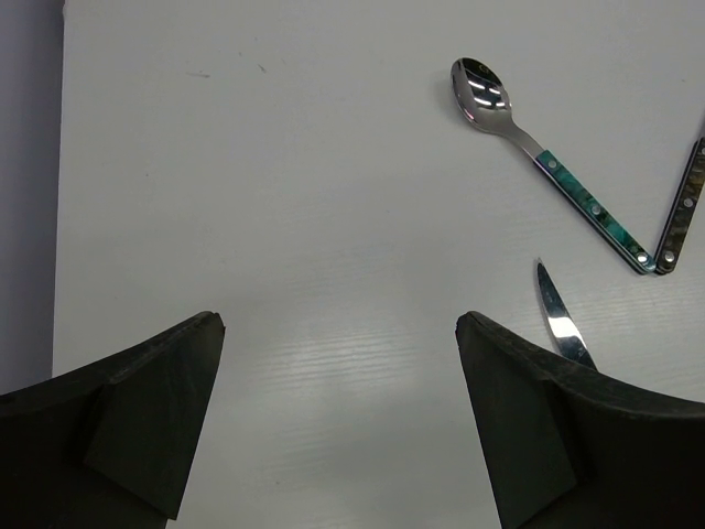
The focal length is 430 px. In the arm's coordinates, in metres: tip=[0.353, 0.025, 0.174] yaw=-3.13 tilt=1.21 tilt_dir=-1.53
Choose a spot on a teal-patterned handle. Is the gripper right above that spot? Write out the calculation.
Teal-patterned handle: at (581, 197)
Spot straight below the gripper: (368, 364)
Offset right in the image ≈ 0.158 m
Offset up in the image ≈ 0.115 m
Image right, in the arm's axes = (cos(yaw), sin(yaw)) = (cos(-3.13), sin(-3.13)) = (-1.000, -0.012)
Image up, in the arm's axes = (-sin(yaw), cos(yaw)) = (0.012, -1.000)
Move = offset right × image right + offset up × image up = 0.158 × (-1.000, -0.012) + 0.115 × (0.012, -1.000) = (-0.157, -0.117) m
Target = tip + move = (0.353, 0.025) + (-0.157, -0.117) = (0.196, -0.092) m
Length of the move = √((-0.157)² + (-0.117)²) = 0.196 m
Lined up (within 0.02 m)? 0.196 ≥ 0.02, so no
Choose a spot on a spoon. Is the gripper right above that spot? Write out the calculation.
Spoon: at (478, 88)
Spot straight below the gripper: (368, 364)
Offset right in the image ≈ 0.090 m
Offset up in the image ≈ 0.202 m
Image right, in the arm's axes = (cos(yaw), sin(yaw)) = (cos(-3.13), sin(-3.13)) = (-1.000, -0.012)
Image up, in the arm's axes = (-sin(yaw), cos(yaw)) = (0.012, -1.000)
Move = offset right × image right + offset up × image up = 0.090 × (-1.000, -0.012) + 0.202 × (0.012, -1.000) = (-0.088, -0.203) m
Target = tip + move = (0.353, 0.025) + (-0.088, -0.203) = (0.265, -0.178) m
Length of the move = √((-0.088)² + (-0.203)²) = 0.221 m
Lined up (within 0.02 m)? 0.221 ≥ 0.02, so no
